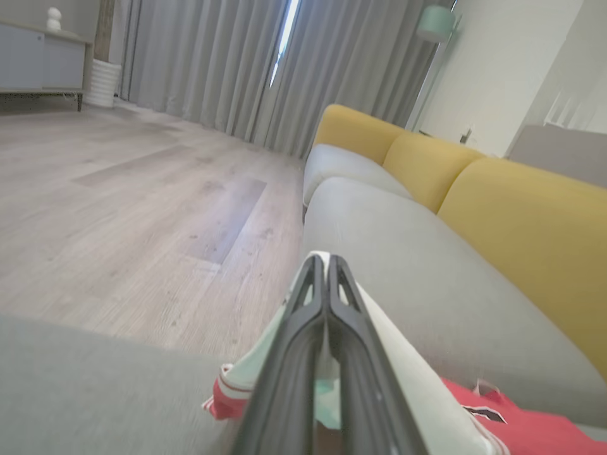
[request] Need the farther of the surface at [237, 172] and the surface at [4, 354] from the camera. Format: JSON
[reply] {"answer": "surface at [237, 172]"}
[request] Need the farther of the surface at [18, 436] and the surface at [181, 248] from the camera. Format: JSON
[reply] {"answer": "surface at [181, 248]"}
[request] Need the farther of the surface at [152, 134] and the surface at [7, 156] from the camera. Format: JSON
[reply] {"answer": "surface at [152, 134]"}
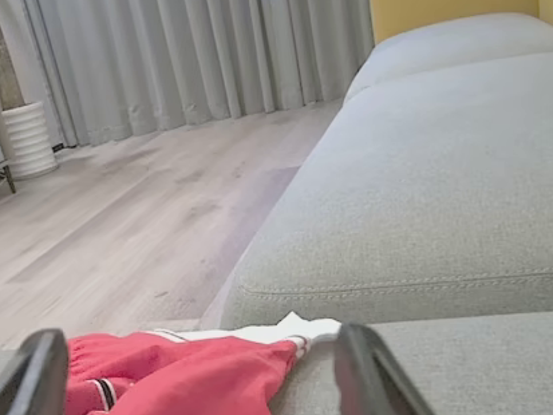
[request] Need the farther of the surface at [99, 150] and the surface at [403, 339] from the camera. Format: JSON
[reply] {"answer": "surface at [99, 150]"}
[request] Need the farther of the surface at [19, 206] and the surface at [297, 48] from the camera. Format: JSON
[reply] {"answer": "surface at [297, 48]"}
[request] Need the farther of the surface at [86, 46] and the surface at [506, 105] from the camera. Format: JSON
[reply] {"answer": "surface at [86, 46]"}
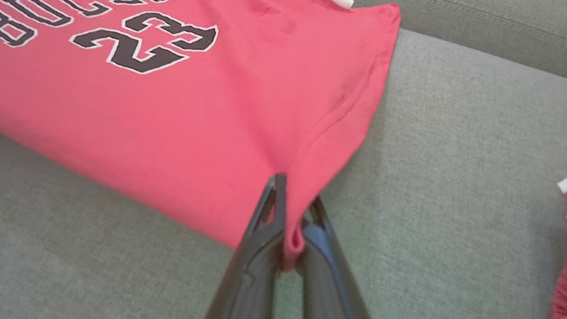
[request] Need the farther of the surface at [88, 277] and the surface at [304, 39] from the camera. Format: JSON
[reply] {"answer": "surface at [304, 39]"}
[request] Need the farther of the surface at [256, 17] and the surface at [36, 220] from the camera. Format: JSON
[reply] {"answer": "surface at [256, 17]"}
